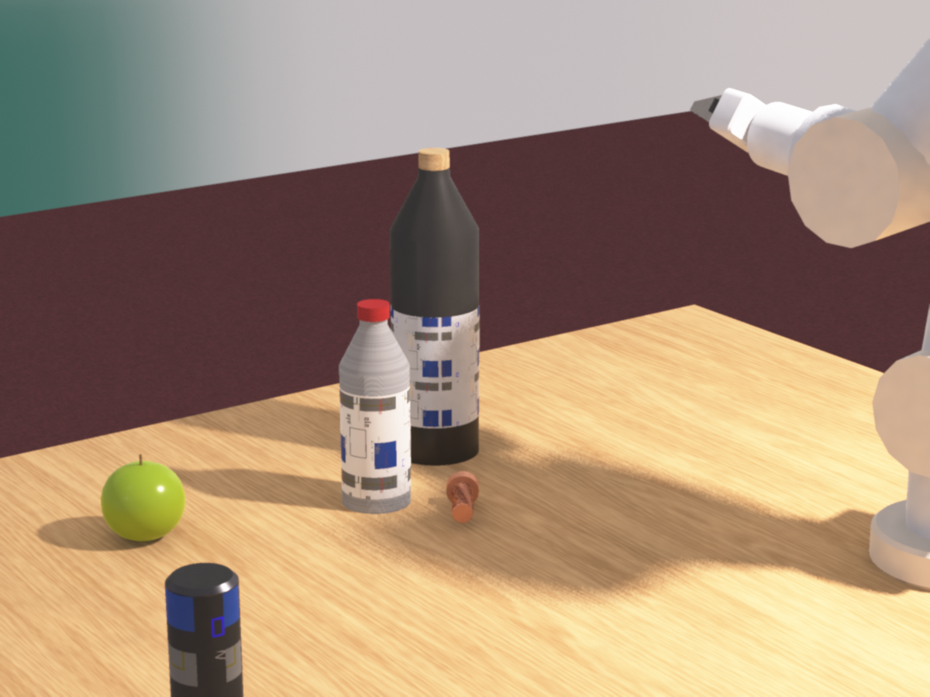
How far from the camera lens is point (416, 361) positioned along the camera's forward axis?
2003 millimetres

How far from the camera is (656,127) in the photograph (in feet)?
24.727

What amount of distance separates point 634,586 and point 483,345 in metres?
3.325

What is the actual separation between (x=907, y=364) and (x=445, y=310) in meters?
0.476

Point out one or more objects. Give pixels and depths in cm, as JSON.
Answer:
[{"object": "bottle", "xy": [374, 416], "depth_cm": 188.6}]

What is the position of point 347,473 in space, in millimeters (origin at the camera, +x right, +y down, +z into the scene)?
(-111, 118, 1917)

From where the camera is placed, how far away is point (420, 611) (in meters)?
1.716

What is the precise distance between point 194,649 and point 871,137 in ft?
2.199

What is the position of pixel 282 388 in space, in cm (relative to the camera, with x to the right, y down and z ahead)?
(-42.8, 9.4, 477.1)

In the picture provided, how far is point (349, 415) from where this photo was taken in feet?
6.216

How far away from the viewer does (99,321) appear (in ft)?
17.288

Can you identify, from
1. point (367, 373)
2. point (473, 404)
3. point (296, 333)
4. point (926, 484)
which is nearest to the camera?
point (926, 484)

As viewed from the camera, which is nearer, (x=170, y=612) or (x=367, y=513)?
(x=170, y=612)

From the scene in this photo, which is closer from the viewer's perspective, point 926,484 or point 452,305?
point 926,484

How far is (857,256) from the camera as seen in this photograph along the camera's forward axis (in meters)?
5.846

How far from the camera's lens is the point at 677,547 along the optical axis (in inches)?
72.52

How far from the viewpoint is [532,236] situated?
606.5 cm

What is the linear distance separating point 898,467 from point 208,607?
848mm
